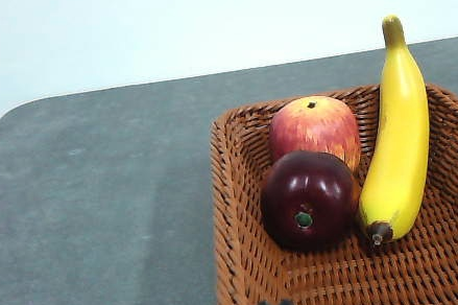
### Ranking the objects by how close they appear to the image's bottom edge, closest first, does the dark maroon round fruit at (310,194) rank above the red apple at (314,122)?
Yes.

### To push the banana toward the red apple, should I put my hand on the right or left side of the banana, as seen from the camera?
Right.

### An arrow drawn on the photo from the banana to the red apple points which way horizontally, right or left?
Left.

### Is the horizontal gap from the dark maroon round fruit at (310,194) to the left edge bigger than half the image width?
Yes.

